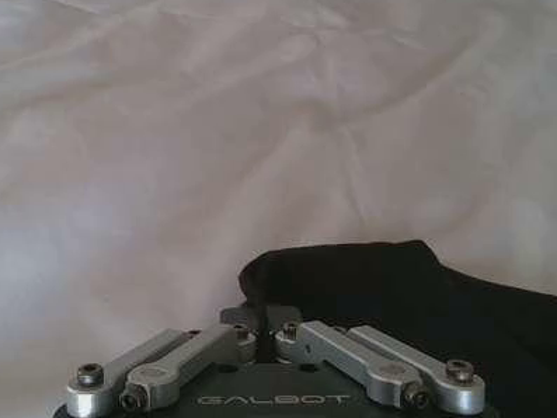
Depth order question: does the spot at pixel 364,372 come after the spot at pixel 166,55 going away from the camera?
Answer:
No
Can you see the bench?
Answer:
No
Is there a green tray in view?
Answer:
No
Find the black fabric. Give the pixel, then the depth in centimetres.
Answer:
407,293, 26.7 centimeters
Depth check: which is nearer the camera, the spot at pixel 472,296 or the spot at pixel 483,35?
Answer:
spot at pixel 472,296
